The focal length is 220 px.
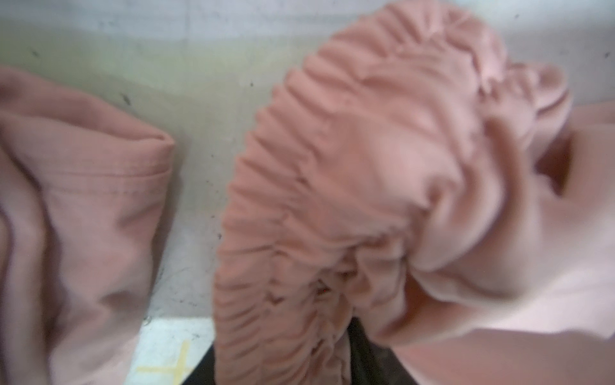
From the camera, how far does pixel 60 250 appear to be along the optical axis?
0.197ft

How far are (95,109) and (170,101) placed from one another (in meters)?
0.02

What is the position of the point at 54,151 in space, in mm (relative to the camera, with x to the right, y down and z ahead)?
(-58, -7, 51)

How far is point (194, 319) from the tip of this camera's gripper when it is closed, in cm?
4.5

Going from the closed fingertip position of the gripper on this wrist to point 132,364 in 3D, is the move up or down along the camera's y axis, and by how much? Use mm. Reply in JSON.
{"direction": "down", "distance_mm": 20}

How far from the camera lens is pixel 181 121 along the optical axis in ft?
0.24

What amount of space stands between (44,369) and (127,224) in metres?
0.05

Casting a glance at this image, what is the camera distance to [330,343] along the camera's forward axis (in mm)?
76

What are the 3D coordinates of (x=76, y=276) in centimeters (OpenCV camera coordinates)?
(-6.5, 2.5, 6.3)

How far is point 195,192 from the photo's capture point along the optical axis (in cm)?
7.9

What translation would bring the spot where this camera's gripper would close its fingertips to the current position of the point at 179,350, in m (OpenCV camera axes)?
(-0.052, 0.017, 0.001)

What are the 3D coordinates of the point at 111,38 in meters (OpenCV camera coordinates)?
(-0.055, -0.040, 0.062)

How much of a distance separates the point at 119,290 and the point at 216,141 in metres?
0.05

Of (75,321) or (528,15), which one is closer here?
(75,321)

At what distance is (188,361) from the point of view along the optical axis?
0.10 m

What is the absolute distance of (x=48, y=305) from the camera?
2.51 inches

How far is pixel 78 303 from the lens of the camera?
0.215 feet

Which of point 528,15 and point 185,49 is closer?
point 185,49

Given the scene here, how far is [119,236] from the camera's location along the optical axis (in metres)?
0.06

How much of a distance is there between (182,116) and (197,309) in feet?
0.24

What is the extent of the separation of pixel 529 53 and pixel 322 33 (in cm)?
9.3

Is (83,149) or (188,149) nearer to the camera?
(83,149)

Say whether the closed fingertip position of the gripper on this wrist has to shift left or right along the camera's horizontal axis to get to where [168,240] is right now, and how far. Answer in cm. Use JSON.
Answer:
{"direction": "left", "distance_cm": 4.9}

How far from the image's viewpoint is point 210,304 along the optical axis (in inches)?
3.64
